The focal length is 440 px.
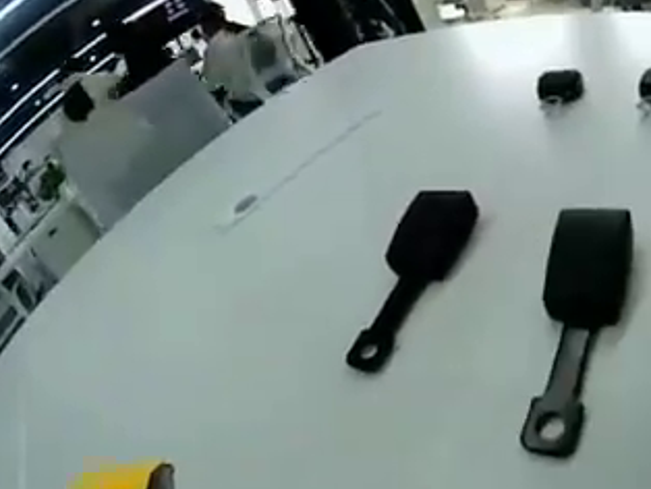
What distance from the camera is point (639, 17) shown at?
19.08 inches

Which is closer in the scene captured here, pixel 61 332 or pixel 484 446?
pixel 484 446

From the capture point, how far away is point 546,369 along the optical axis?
0.201m

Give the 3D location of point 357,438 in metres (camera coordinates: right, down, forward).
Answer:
(0.015, 0.109, 0.231)

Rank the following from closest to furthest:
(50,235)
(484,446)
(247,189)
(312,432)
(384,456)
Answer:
(484,446) → (384,456) → (312,432) → (247,189) → (50,235)

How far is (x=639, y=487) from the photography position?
131 millimetres

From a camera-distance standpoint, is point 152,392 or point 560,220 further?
point 152,392

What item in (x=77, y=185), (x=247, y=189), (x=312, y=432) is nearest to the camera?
(x=312, y=432)

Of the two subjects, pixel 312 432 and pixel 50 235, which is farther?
pixel 50 235

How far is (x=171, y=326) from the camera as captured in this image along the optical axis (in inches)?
16.60

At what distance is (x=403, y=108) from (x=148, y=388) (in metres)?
0.442

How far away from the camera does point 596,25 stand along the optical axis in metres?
0.517

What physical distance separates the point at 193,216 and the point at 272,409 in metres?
0.395

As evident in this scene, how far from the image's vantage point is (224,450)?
27.0 centimetres

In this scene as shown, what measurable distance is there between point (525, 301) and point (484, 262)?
0.048 metres

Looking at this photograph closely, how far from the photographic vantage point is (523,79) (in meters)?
0.465

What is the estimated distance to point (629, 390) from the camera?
166mm

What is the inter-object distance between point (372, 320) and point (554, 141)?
0.740 ft

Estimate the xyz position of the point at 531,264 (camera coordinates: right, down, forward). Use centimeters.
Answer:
(13.1, 1.2, 25.8)

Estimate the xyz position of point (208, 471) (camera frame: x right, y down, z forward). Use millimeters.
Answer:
(-86, 150, 263)

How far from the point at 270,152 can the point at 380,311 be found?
42.5cm

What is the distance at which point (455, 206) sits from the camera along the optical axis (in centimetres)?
30.8

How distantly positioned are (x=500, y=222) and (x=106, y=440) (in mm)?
389
